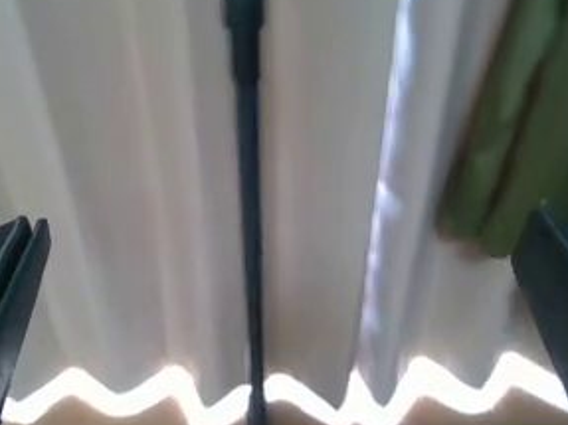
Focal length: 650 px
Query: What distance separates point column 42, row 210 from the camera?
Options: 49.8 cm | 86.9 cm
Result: 86.9 cm
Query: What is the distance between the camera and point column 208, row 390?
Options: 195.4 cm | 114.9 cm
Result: 114.9 cm
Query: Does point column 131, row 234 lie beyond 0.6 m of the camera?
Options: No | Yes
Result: Yes
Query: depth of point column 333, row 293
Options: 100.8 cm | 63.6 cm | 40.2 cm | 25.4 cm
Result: 100.8 cm
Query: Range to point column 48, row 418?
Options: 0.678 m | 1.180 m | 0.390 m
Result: 1.180 m
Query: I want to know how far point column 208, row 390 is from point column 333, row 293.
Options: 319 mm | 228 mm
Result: 319 mm
